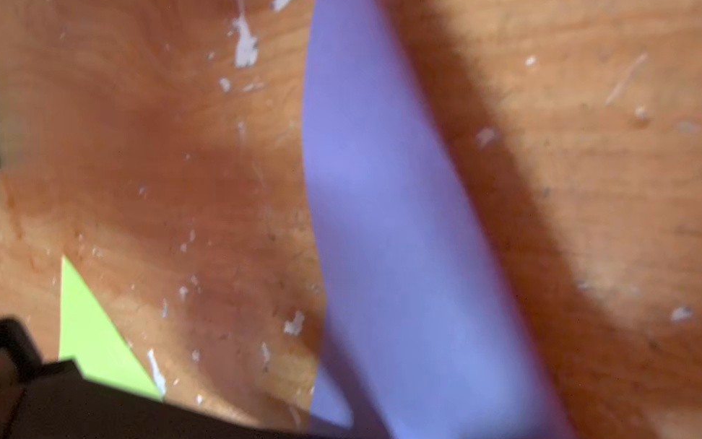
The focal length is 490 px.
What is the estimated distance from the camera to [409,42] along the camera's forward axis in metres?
0.11

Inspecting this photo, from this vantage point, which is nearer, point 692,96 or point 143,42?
point 692,96

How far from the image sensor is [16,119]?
0.980 feet

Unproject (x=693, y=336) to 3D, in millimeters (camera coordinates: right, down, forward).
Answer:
(58, 18, 73)

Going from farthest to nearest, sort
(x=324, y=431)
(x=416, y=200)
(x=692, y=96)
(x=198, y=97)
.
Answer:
1. (x=198, y=97)
2. (x=324, y=431)
3. (x=416, y=200)
4. (x=692, y=96)

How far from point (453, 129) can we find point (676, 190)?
4.5 cm

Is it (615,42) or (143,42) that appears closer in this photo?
(615,42)

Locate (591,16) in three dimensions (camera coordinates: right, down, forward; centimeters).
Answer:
(4.2, -3.3, 8.0)

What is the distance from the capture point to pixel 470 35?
9.7 cm

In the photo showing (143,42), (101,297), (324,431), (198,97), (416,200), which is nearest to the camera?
(416,200)

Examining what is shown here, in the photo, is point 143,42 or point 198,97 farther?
point 143,42

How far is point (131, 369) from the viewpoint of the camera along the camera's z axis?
9.46 inches

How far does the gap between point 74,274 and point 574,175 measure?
0.26 metres

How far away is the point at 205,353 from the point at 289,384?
4.9cm

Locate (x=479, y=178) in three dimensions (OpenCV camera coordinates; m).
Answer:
(0.027, -0.008, 0.099)

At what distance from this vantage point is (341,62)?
119 millimetres

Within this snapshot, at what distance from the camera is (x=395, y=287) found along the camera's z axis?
0.12m

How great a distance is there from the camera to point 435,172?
4.07 inches

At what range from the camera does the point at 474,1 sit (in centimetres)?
9.6

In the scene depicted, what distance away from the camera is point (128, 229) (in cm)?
22.1

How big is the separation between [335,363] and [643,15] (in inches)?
4.16

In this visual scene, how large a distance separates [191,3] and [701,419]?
17.0 cm
